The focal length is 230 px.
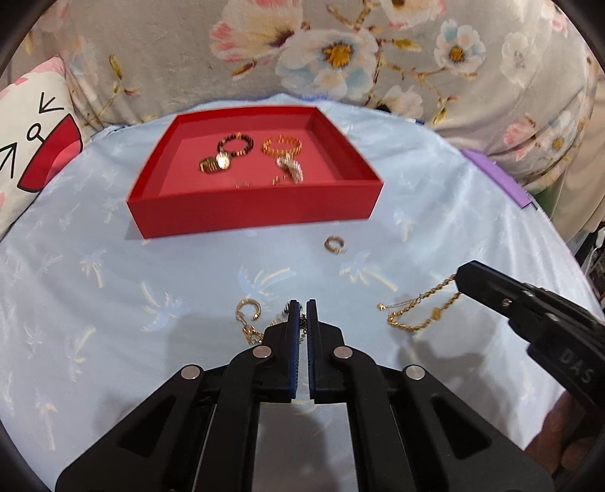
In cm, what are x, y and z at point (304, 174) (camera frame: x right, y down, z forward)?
(0.3, -9.1, 28.9)

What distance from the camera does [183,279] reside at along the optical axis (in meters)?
0.17

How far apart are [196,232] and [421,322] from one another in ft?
0.71

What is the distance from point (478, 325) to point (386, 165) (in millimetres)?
269

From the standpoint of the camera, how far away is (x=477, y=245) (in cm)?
24.8

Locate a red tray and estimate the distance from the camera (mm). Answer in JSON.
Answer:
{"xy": [257, 212], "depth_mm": 203}

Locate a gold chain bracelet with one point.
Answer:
(416,310)

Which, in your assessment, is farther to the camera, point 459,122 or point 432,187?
point 459,122

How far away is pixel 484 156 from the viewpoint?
54.2 cm

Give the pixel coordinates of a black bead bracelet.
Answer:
(236, 144)

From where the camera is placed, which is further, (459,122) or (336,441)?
(459,122)

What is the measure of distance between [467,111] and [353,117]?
1.204ft

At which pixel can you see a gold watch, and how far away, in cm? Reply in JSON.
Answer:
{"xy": [216, 164], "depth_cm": 26.7}

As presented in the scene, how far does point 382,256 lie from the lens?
0.703 feet

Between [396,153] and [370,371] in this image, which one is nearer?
[370,371]

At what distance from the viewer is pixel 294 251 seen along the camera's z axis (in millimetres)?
204

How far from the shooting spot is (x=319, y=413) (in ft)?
0.38

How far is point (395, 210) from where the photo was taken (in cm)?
26.6

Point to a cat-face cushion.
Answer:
(34,148)

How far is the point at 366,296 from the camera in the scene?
18.2cm

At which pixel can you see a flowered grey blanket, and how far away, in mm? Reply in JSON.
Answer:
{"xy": [340, 49], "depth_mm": 350}

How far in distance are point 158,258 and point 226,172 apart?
0.482 ft

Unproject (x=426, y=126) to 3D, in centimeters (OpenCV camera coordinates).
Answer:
(34.3, -33.1, 51.8)
